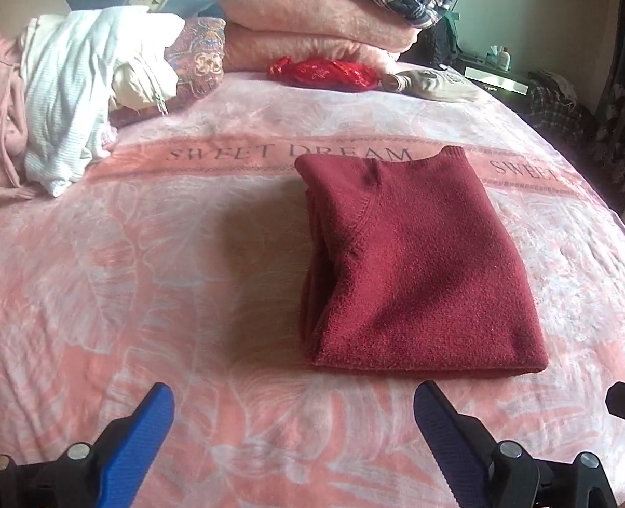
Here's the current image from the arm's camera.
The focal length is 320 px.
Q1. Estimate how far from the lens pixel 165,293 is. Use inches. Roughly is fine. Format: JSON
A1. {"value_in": 12}

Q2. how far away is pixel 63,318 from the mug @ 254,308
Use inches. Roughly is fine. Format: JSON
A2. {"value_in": null}

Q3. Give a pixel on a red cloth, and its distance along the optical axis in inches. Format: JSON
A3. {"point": [325, 72], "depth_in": 29}

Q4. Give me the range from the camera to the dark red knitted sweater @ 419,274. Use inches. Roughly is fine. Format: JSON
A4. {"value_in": 11}

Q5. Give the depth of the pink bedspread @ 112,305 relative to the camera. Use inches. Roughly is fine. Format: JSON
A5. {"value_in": 12}

